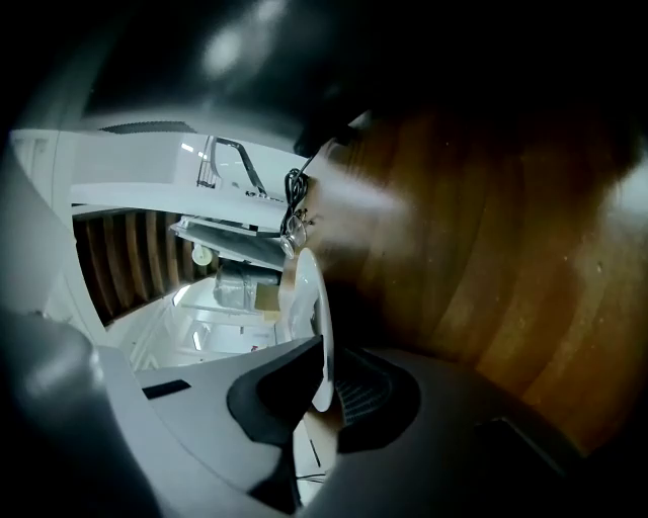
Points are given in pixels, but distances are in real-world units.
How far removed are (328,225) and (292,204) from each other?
196 millimetres

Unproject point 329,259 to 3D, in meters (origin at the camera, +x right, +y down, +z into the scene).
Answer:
(0.005, -0.004, 0.167)

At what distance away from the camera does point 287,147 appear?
0.690 ft

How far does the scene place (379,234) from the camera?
0.101m

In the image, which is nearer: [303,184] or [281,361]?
[281,361]

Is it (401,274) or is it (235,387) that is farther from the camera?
(401,274)

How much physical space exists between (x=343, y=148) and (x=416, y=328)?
0.214 meters

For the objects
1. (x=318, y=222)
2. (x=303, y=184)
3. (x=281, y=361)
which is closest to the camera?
(x=281, y=361)

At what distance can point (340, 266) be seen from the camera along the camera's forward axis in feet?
0.469

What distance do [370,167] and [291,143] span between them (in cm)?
15.4

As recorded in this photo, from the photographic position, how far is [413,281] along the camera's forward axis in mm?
72

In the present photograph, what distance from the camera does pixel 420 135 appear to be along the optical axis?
7.0 cm

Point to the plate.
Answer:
[303,303]

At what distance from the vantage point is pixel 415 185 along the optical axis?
0.247 ft

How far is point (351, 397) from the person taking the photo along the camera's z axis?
75 mm

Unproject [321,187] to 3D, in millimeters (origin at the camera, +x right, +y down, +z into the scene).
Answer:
(-6, -121, 229)

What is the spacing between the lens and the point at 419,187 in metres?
0.073

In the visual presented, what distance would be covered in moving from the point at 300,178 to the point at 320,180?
8.6cm
